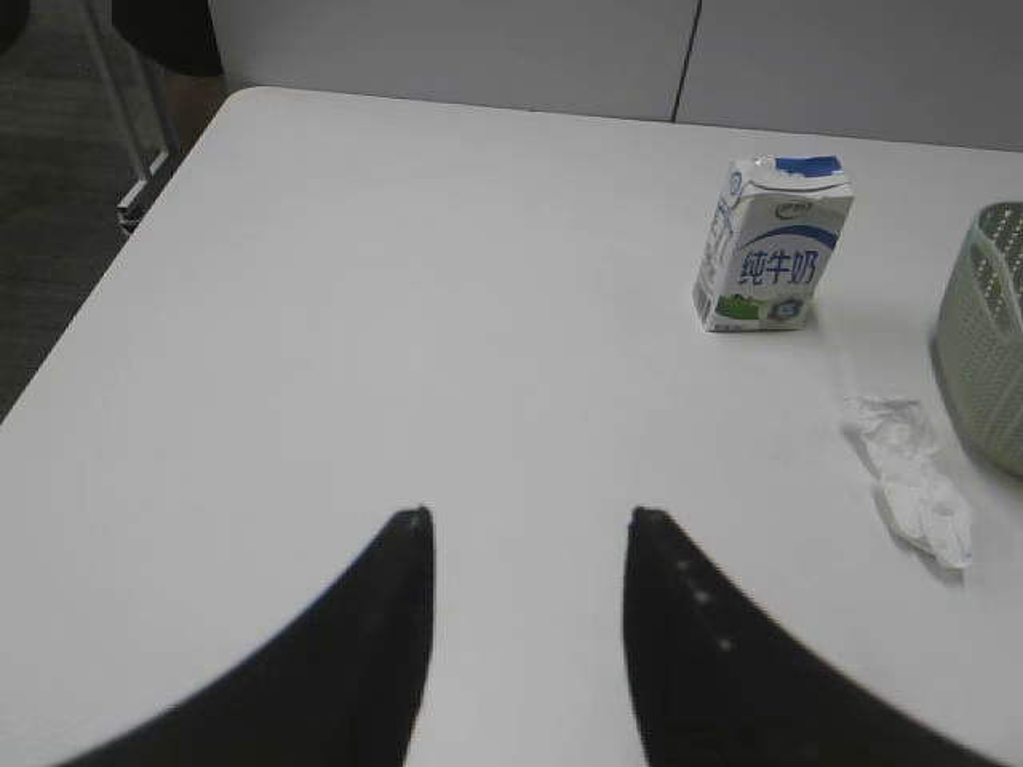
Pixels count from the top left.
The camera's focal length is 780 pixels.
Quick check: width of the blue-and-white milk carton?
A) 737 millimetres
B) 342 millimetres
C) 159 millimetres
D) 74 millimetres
D
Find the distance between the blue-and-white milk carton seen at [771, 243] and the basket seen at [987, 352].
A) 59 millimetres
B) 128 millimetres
B
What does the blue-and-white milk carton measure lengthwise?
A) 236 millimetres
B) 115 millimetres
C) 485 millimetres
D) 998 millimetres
B
